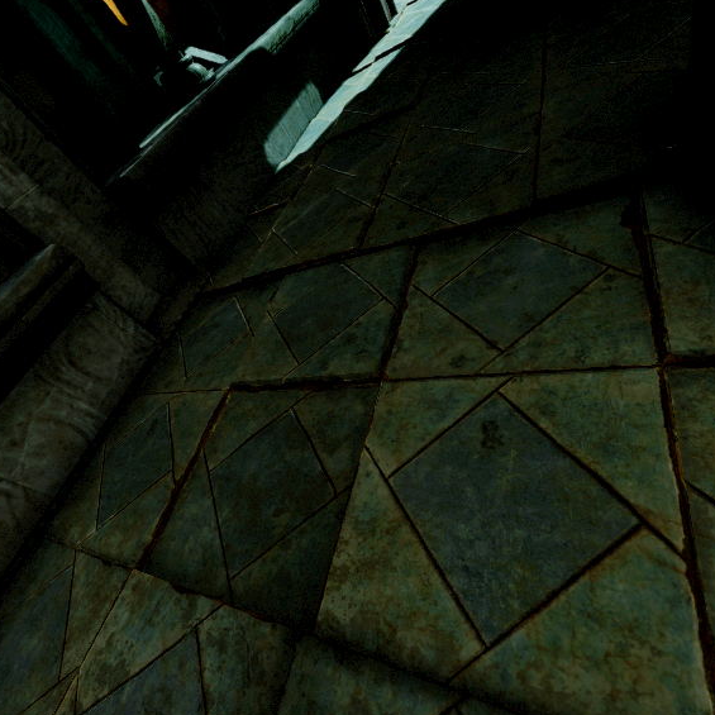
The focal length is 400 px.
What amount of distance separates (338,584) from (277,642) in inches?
8.5

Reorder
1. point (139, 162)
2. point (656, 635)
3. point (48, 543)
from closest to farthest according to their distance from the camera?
point (656, 635)
point (48, 543)
point (139, 162)

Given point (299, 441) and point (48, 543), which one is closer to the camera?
point (299, 441)

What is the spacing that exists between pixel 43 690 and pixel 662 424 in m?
2.02

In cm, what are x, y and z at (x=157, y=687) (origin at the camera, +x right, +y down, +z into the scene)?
(-56, 93, 111)

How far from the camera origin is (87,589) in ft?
4.91

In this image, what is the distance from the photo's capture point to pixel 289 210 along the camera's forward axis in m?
2.72

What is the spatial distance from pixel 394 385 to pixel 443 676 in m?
0.80

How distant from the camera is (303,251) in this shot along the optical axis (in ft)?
7.35

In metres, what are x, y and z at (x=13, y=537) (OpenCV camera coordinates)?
(-1.52, 0.79, 1.73)

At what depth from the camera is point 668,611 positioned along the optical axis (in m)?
0.74

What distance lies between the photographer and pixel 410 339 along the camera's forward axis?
1516mm

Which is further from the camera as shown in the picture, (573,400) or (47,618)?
(47,618)

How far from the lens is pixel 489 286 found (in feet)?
4.91

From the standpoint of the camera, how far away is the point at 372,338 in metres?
1.58

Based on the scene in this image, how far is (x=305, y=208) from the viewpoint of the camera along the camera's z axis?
2604 millimetres

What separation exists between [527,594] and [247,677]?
0.73 meters

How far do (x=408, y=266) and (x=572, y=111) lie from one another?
986 millimetres

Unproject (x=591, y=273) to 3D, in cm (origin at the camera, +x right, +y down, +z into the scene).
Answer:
(75, -27, 132)

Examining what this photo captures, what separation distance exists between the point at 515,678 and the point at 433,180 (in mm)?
2008

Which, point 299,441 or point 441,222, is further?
point 441,222

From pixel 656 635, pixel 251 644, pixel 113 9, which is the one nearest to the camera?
pixel 656 635

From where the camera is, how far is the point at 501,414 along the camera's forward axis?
3.72 feet
